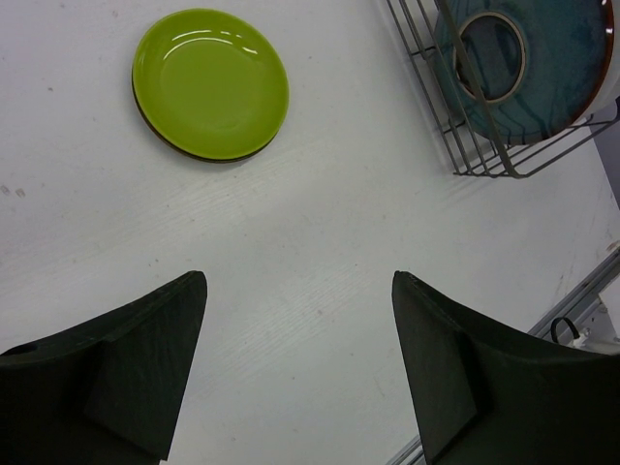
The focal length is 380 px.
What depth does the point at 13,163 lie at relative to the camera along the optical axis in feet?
1.07

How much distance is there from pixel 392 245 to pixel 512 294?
22.5 cm

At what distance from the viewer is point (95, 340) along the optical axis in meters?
0.08

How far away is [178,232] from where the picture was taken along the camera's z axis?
1.243 feet

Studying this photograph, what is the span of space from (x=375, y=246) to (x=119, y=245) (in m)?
0.28

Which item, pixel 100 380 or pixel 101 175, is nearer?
pixel 100 380

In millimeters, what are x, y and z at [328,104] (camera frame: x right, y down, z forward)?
(19, -160, 454)

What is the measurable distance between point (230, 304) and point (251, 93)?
223 mm

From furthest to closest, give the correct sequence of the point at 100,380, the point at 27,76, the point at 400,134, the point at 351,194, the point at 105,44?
the point at 400,134 → the point at 351,194 → the point at 105,44 → the point at 27,76 → the point at 100,380

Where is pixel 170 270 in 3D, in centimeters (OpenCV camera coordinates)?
(-14.1, 3.3, 37.4)

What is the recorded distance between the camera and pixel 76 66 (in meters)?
0.35

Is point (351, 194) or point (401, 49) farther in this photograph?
point (401, 49)

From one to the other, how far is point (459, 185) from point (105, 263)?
44.9cm

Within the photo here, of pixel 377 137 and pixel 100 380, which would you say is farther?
pixel 377 137

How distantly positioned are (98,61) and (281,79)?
17.7cm

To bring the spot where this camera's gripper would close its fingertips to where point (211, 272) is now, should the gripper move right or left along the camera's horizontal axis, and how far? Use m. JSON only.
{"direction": "left", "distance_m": 0.098}

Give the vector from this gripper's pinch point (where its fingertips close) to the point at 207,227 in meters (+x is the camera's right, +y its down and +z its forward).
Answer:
(-0.102, -0.027, 0.241)

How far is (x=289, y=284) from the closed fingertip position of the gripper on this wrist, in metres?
0.28

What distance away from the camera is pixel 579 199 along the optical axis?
0.63m

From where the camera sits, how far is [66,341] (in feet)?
0.26

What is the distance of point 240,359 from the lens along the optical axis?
1.303 feet

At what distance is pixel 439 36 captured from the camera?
0.46 metres

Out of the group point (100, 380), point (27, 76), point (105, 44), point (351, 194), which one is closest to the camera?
point (100, 380)

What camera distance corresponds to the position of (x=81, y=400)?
2.76 inches

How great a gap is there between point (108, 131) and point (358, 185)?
10.86 inches

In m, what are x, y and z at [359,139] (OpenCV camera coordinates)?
(0.058, -0.120, 0.468)

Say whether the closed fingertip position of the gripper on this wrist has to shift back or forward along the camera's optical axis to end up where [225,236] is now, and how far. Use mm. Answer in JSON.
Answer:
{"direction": "forward", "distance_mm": 248}
